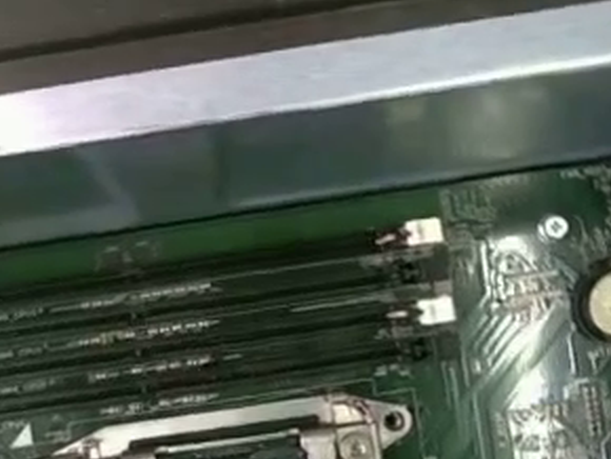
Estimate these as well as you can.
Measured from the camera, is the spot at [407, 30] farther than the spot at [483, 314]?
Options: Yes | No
No
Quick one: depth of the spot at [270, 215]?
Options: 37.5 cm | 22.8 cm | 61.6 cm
22.8 cm
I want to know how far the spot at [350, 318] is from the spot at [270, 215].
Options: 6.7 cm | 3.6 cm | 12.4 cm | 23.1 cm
3.6 cm
